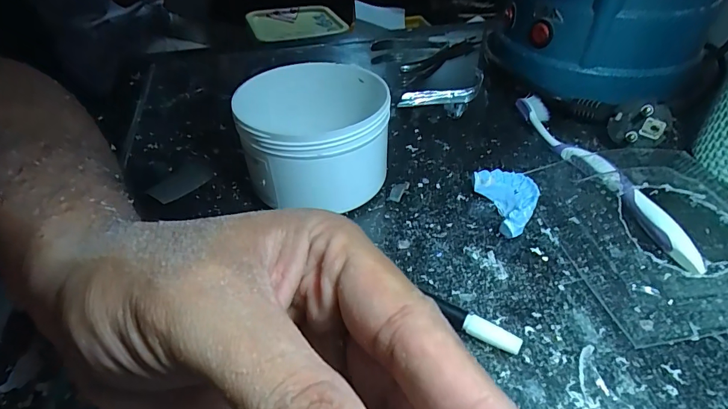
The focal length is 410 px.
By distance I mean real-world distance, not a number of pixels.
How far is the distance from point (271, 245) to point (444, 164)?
20.1 cm

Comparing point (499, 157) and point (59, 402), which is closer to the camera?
point (59, 402)

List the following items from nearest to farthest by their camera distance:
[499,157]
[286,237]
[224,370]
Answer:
[224,370] < [286,237] < [499,157]

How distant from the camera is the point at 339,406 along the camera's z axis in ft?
0.284

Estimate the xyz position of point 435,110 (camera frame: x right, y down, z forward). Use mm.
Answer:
(60, -79, 344)

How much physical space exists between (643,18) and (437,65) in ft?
0.588

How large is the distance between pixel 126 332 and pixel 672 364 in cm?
21.2

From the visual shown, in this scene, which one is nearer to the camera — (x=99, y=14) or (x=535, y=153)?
(x=535, y=153)

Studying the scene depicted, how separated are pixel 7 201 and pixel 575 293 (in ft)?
0.834

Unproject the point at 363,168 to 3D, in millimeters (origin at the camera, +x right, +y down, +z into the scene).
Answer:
(0, -22, 245)

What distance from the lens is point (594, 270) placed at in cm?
21.8

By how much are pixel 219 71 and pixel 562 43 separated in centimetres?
33.4

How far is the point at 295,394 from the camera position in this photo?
0.281ft

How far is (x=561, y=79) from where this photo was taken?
34.4 centimetres

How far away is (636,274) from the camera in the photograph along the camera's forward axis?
0.693ft

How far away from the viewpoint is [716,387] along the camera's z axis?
6.86 inches

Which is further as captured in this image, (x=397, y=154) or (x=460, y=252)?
(x=397, y=154)

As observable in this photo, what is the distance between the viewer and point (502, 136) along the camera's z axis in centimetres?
32.1

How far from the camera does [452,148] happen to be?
1.018ft

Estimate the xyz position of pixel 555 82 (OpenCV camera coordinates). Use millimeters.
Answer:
(162, -104, 348)

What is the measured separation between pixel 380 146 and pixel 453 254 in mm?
75

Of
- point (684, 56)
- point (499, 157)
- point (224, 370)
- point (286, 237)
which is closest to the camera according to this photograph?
point (224, 370)

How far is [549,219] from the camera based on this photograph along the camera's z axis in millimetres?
247
